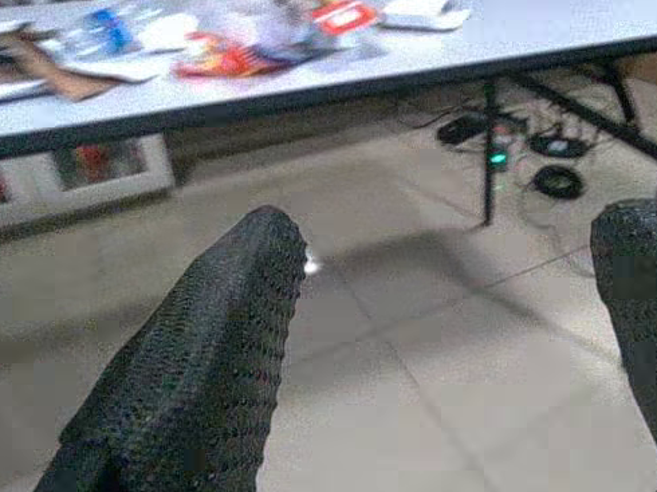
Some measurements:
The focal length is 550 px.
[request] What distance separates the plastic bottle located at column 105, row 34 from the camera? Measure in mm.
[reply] It's roughly 641 millimeters from the lens.
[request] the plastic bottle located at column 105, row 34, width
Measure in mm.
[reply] It's about 53 millimeters across.
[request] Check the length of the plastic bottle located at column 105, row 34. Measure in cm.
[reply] About 11.6 centimeters, I think.
